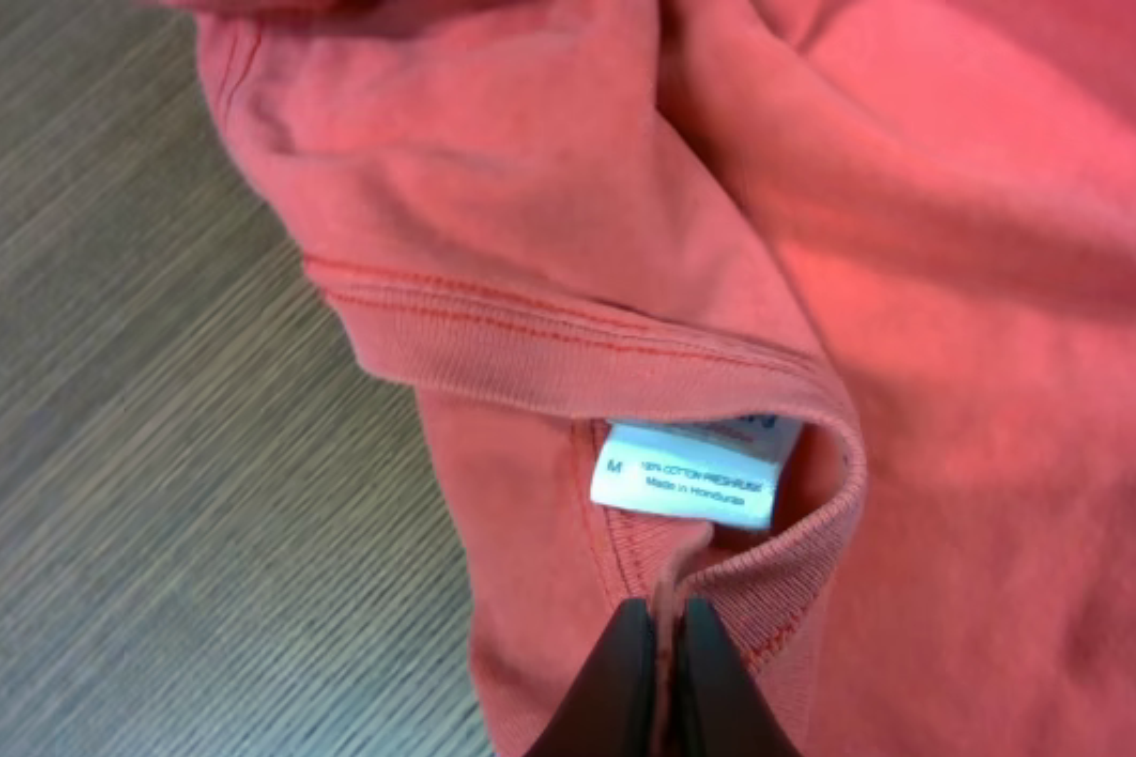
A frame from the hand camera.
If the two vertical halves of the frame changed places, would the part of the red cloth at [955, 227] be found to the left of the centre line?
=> Yes
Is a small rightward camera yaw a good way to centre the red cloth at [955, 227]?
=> Yes
